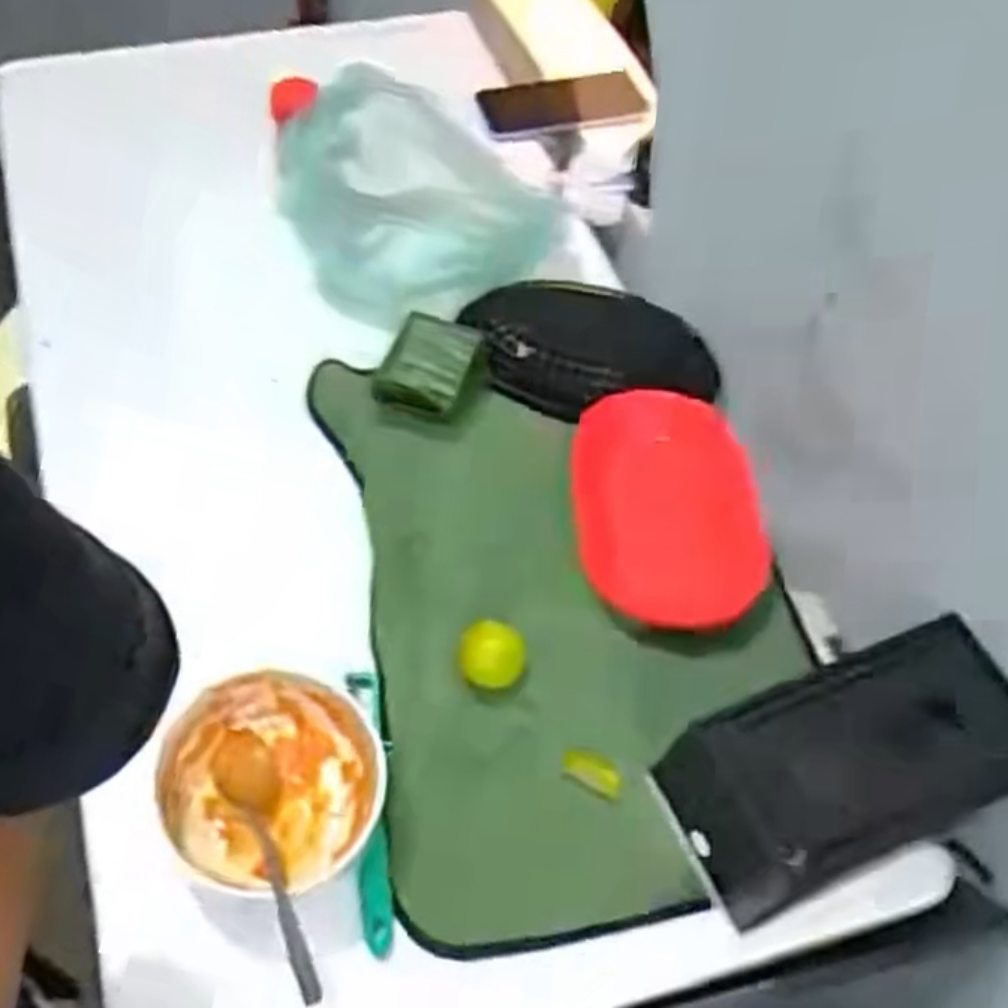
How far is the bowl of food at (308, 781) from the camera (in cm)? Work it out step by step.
Edges: (153, 781), (384, 781)
Actual size: about 13.6 cm
Size in pixels = 384 - 153 = 231 px
Focal length: about 1040 px
Distance from the camera = focal length * actual size / size in pixels = 1040 * 13.6 / 231 = 61.2 cm
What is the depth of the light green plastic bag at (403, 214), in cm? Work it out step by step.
Edges: (319, 85), (544, 270)
Actual size: about 23.4 cm
Size in pixels = sqrt((544 - 319)^2 + (270 - 85)^2) = 291 px
Distance from the camera = focal length * actual size / size in pixels = 1040 * 23.4 / 291 = 83.6 cm
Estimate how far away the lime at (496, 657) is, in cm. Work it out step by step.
Edges: (491, 619), (491, 695)
Actual size: about 4.9 cm
Size in pixels = 695 - 619 = 76 px
Distance from the camera = focal length * actual size / size in pixels = 1040 * 4.9 / 76 = 67.1 cm
